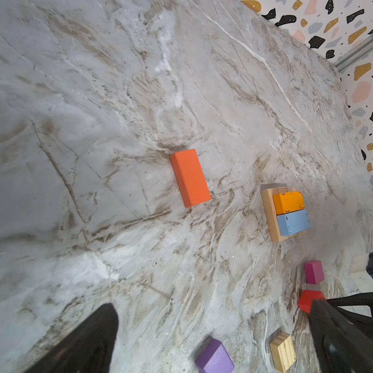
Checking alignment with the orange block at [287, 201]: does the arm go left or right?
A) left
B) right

B

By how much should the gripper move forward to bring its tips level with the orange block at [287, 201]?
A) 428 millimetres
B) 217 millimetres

B

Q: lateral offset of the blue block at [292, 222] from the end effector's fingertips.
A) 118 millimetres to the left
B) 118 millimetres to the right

B

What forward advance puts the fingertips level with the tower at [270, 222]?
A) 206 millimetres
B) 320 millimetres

A

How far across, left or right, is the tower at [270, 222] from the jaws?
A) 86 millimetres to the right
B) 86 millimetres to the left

A

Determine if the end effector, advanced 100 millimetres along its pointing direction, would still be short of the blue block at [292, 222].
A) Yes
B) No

A

